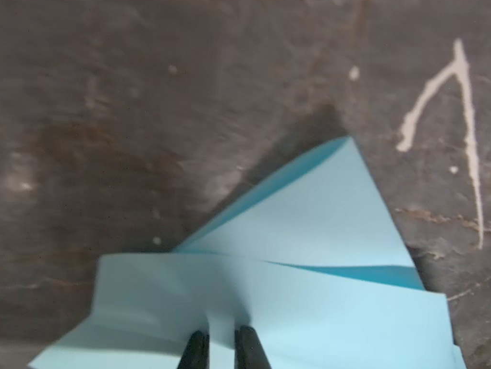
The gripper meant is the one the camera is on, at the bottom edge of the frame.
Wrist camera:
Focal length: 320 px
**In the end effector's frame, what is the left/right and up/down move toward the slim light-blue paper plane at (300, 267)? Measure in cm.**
right 2.2 / up 2.5

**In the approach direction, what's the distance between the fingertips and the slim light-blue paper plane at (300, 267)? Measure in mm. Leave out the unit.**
5

